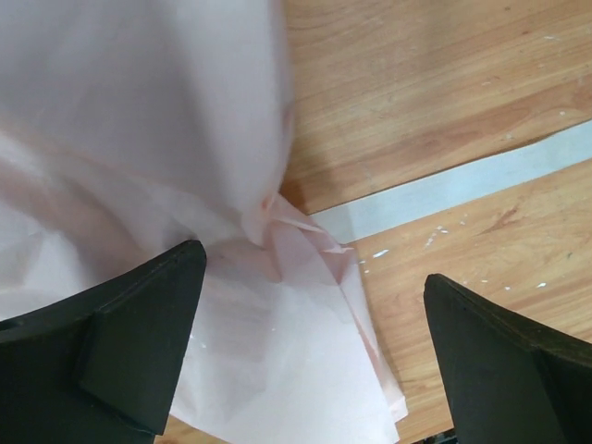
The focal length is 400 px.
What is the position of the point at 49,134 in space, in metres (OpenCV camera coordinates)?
(-0.094, -0.033, 0.154)

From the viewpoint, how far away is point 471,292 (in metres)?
0.115

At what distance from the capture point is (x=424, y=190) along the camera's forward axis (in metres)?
0.203

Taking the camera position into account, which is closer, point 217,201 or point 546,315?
point 217,201

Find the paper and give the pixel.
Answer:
[95, 139]

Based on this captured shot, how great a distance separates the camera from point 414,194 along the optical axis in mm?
204

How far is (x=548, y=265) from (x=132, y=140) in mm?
252

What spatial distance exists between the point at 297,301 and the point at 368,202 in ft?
0.199

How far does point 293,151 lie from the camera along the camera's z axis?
18.0 centimetres

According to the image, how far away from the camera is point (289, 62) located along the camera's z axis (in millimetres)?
159

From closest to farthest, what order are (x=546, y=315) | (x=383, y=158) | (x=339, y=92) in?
(x=339, y=92), (x=383, y=158), (x=546, y=315)

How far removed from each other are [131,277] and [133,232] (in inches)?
2.59

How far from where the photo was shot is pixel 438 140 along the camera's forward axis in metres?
0.190

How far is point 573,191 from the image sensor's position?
0.727 feet

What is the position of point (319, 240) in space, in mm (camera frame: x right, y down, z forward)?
(12, 9, 196)

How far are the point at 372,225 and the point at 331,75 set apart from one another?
0.080m

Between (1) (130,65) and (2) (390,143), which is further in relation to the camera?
(2) (390,143)

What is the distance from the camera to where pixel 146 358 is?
0.348 feet
